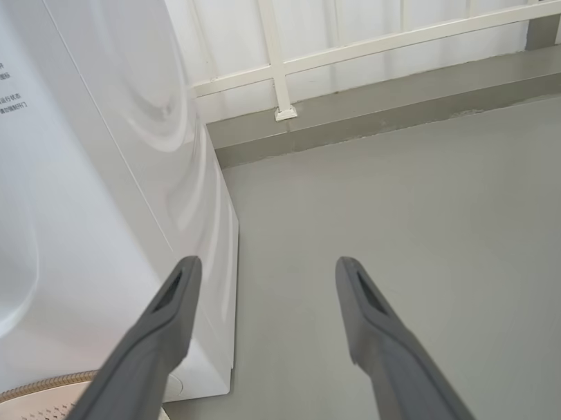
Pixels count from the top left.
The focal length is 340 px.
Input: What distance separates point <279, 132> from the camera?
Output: Around 1113mm
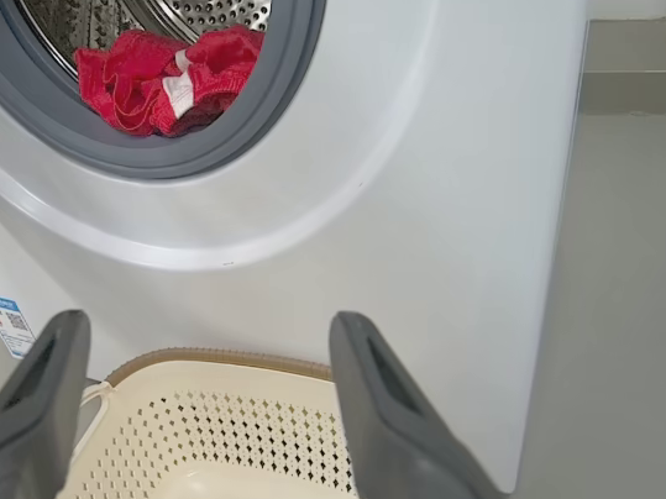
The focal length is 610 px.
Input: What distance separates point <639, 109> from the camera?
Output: Around 1123mm
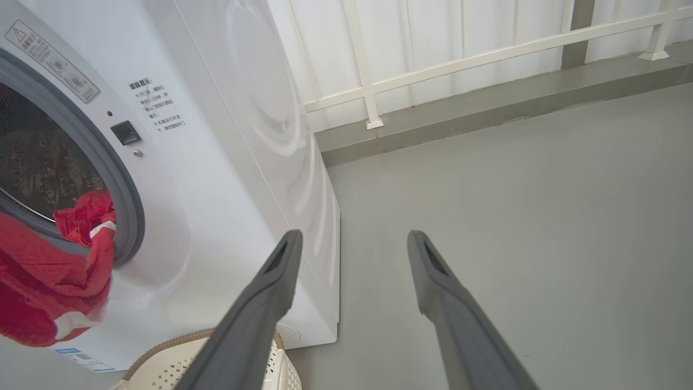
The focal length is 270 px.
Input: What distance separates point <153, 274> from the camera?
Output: Around 396mm
